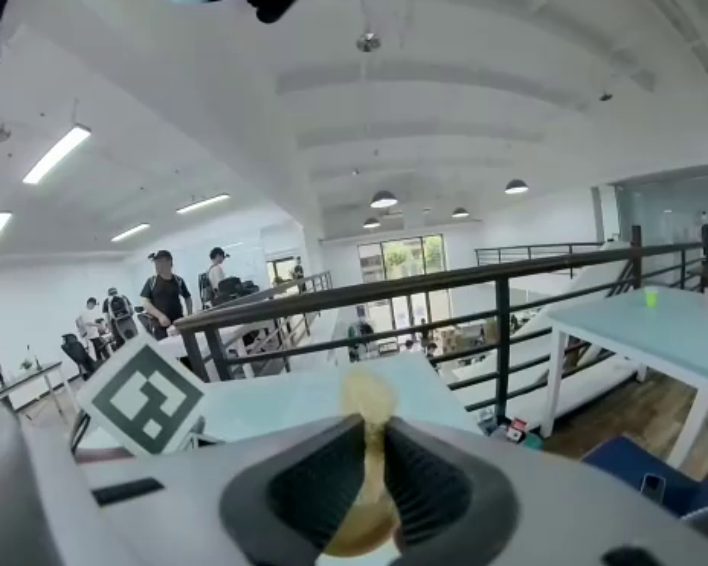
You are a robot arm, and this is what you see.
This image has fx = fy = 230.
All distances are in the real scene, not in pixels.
As the crow flies, the spot at pixel (467, 273) to the spot at pixel (420, 308) is 6.50 meters.
From the camera's viewpoint, the closer of the spot at pixel (434, 98) and the spot at pixel (525, 168) is the spot at pixel (434, 98).
The scene depth at the spot at pixel (467, 273) is 0.92 meters.
distance from the spot at pixel (525, 168) to the spot at pixel (487, 136) is roughly 1.51 meters
By my estimate, the spot at pixel (513, 403) is 1.03 meters from the camera.
From the viewpoint of this photo, the spot at pixel (487, 136) is 4.03 meters away.
The distance from the camera to the spot at pixel (460, 147) is 4.48 meters.
The range from the camera to the spot at pixel (420, 308) is 7.15 meters.
